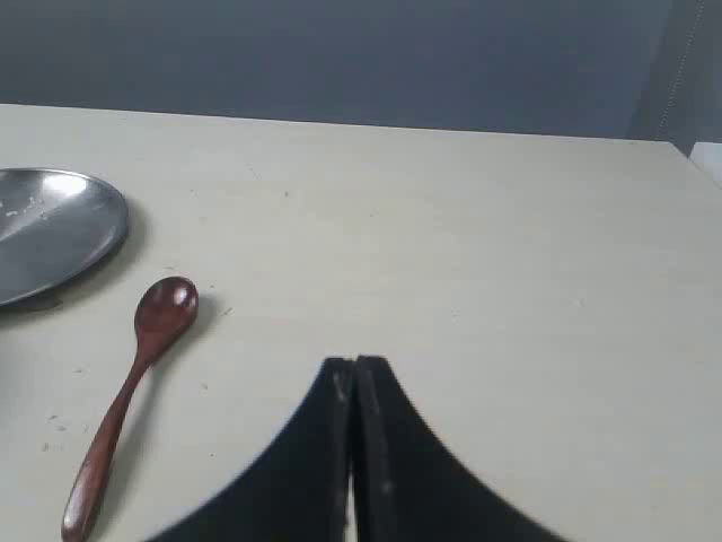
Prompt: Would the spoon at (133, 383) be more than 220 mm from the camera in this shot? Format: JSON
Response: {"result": true}

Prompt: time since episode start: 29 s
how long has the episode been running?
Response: 29 s

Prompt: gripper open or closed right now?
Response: closed

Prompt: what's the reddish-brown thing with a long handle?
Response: a spoon

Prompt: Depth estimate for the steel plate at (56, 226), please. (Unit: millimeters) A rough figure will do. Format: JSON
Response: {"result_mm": 457}

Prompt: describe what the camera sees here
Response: A pale tabletop with a dark reddish-brown spoon and part of a round grey metal dish on the left, and black gripper fingers at the bottom.

